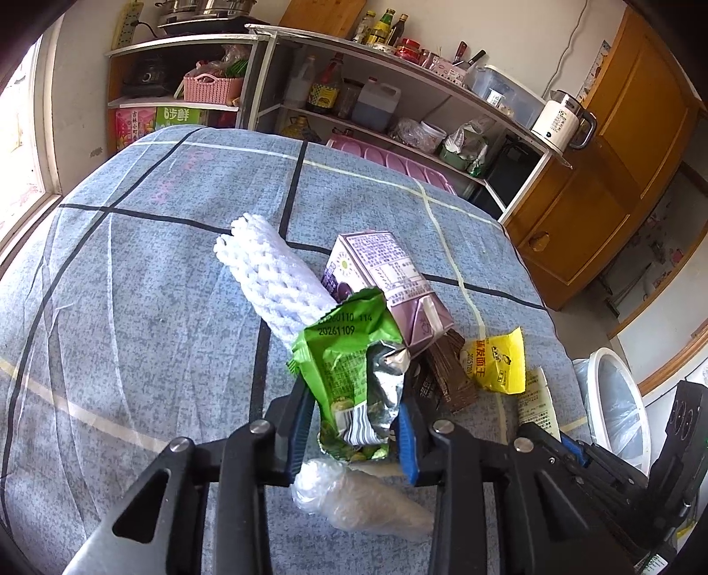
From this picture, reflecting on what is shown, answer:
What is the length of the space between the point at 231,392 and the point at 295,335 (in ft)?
0.146

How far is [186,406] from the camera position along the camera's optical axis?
0.109m

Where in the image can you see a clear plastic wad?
(354, 500)

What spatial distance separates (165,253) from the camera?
0.153 m

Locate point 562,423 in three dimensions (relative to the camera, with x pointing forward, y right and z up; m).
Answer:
(0.180, 0.200, -0.112)

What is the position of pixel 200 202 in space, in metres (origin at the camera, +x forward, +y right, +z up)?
(0.194, -0.126, 0.086)

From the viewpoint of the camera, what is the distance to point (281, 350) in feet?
0.479

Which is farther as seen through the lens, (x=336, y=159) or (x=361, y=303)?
(x=336, y=159)

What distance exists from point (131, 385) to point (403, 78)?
1.308m

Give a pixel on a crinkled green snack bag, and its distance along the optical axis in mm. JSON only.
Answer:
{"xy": [349, 367], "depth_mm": 103}

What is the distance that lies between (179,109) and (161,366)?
1.061 meters

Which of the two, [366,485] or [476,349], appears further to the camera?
[476,349]

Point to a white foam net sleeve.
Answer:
(275, 278)

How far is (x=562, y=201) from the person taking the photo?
88.7 centimetres

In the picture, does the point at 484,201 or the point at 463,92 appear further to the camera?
the point at 484,201

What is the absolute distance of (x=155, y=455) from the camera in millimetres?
87

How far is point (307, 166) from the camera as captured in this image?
28.5 cm

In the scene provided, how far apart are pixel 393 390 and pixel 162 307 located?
0.133m

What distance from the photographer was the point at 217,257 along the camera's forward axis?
16.8cm

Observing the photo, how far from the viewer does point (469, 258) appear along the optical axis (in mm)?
284
